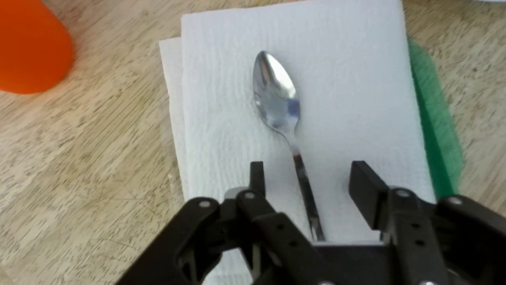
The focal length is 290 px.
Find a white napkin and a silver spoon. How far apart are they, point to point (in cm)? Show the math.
White napkin: pixel (336, 42), depth ≈ 18.8 cm
Silver spoon: pixel (276, 99), depth ≈ 17.9 cm
Offset across the image ≈ 5.5 cm
Depth offset = 18.8 − 17.9 = 0.9 cm
Straight-line distance = √(offset across the image² + depth offset²) = √(5.5² + 0.9²) = 5.6 cm
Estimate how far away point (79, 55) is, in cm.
20.3
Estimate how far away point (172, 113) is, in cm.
19.0
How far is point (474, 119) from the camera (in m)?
0.189
